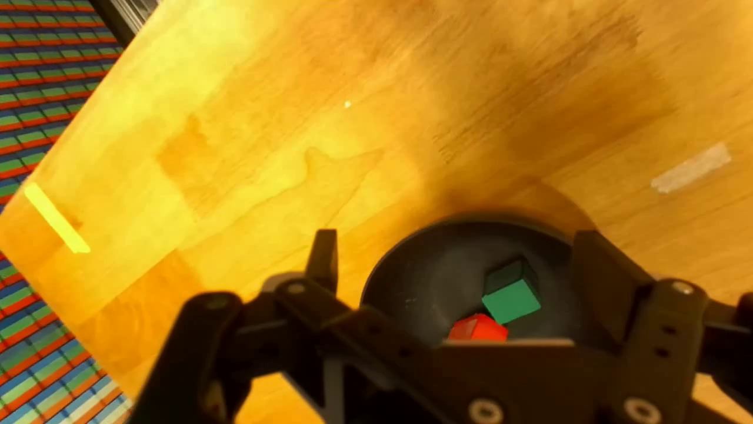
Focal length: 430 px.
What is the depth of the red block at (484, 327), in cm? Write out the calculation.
Real span ~ 4.0 cm
Opposite edges: (452, 327), (505, 327)
Apparent span = 505 - 452 = 53 px
Distance = focal length * real span / apparent span = 430 * 4.0 / 53 = 32.5 cm
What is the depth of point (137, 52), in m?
0.353
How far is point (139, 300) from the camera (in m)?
0.456
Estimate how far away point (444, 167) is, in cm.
30.6
